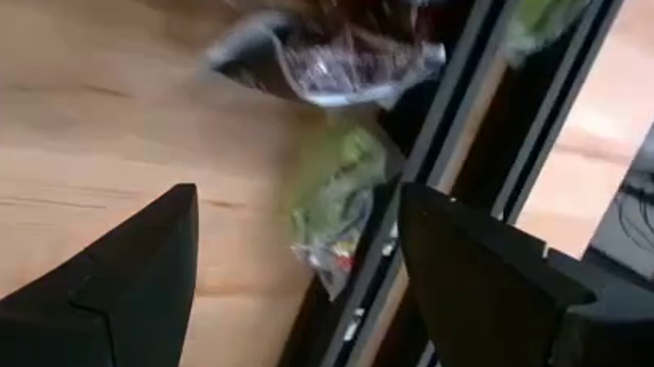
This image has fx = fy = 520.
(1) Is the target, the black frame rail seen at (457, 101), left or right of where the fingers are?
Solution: Right.
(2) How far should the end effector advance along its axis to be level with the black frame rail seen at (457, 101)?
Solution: 2.8 inches.
